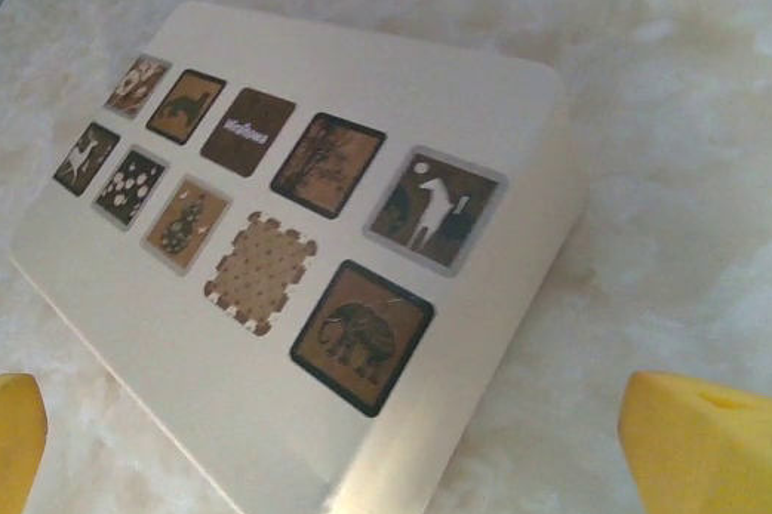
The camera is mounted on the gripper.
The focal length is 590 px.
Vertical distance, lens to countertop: 251 mm.
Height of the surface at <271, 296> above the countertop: 85 mm.
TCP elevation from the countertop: 165 mm.
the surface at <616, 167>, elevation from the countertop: 0 mm.
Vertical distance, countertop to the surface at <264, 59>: 85 mm.
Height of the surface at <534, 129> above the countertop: 83 mm.
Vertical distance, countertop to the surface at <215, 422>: 84 mm.
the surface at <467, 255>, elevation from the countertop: 83 mm.
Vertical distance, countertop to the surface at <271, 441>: 84 mm.
